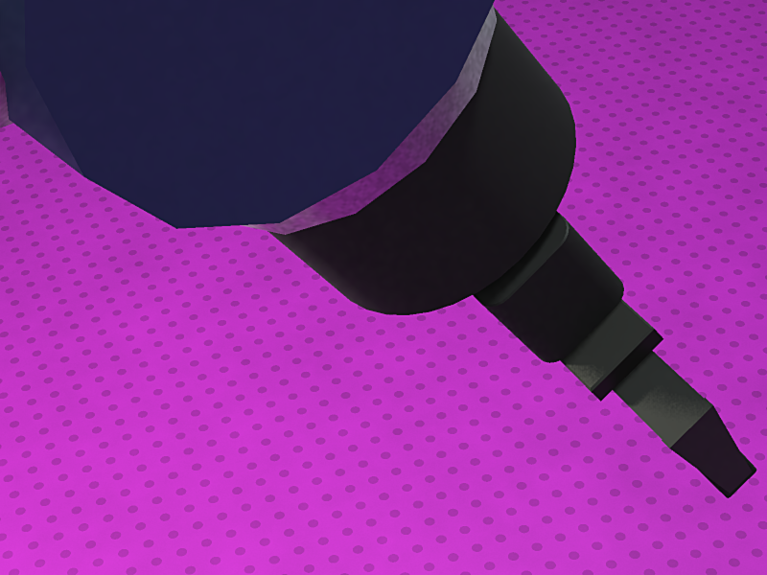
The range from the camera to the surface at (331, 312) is 102.7 centimeters.
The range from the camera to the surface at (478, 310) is 102.0 centimeters.
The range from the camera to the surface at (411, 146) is 28.6 centimeters.
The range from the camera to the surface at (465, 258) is 31.5 centimeters.
